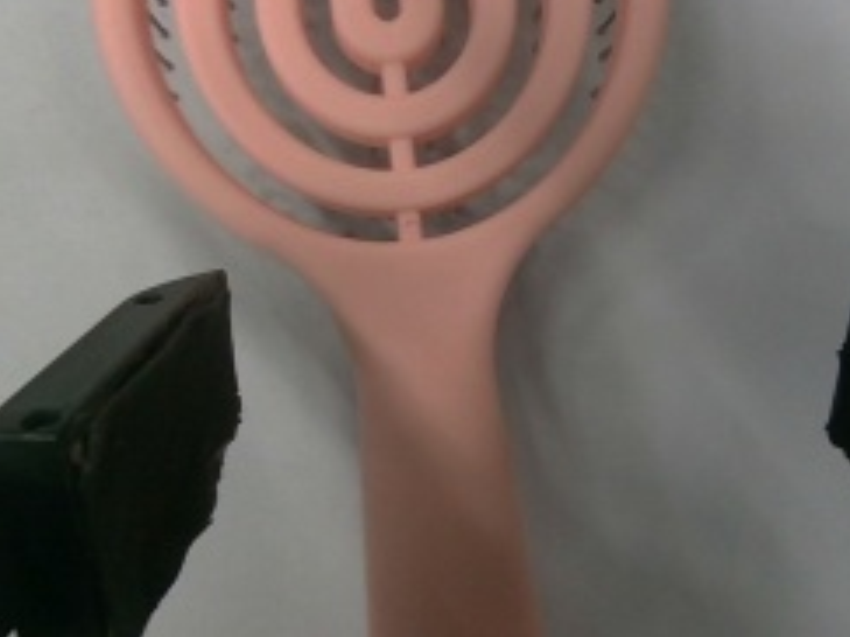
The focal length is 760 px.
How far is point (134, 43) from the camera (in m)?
0.096
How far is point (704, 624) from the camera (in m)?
0.131
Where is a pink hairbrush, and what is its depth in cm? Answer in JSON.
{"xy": [414, 36], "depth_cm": 9.9}
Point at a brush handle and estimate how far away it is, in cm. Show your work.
Pixel: (449, 586)
Edges: (367, 505), (520, 494)
Span in the image = sqrt((520 - 367)**2 + (505 - 494)**2) = 153 px
Physical span ~ 2.2 cm
Depth = focal length * physical span / span in the image = 760 * 2.2 / 153 = 10.9 cm
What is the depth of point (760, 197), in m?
0.132
